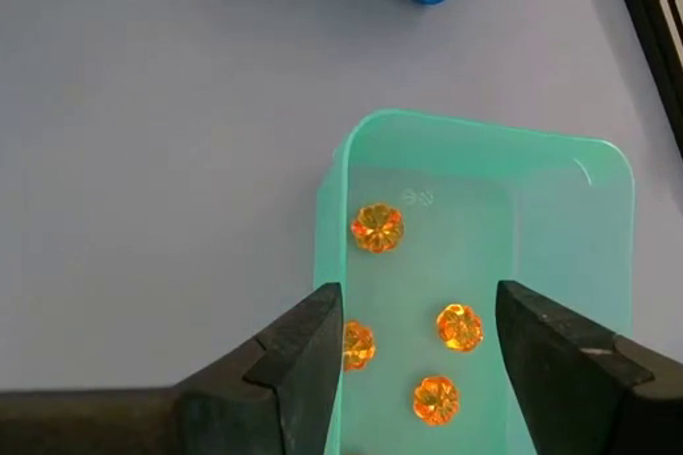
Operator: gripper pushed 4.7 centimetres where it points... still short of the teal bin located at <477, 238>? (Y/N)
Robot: Y
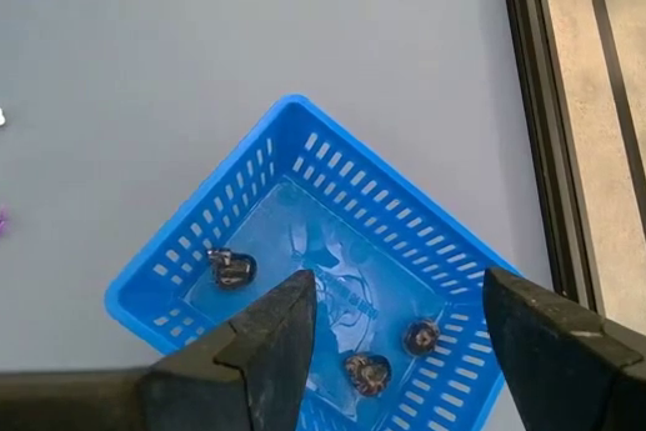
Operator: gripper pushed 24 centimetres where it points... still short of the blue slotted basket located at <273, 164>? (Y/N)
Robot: N
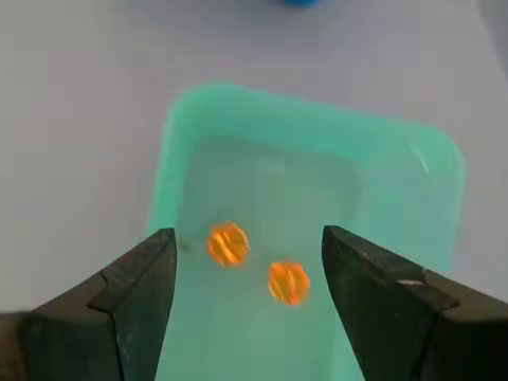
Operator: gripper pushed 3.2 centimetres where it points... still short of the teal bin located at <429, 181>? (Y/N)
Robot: Y
